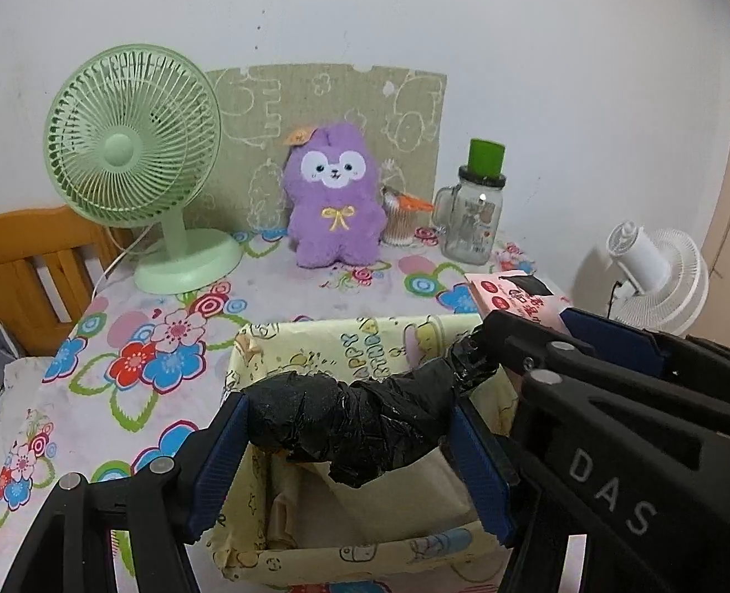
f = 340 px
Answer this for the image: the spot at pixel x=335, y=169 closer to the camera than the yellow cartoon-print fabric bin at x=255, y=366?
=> No.
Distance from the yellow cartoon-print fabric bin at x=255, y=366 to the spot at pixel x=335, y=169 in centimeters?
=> 32.3
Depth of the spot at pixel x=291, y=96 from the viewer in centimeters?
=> 45.6
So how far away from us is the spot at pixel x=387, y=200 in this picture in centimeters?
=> 51.9
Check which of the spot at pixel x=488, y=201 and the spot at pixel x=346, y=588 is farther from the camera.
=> spot at pixel x=488, y=201
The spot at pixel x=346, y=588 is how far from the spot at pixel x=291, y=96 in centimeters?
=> 59.0
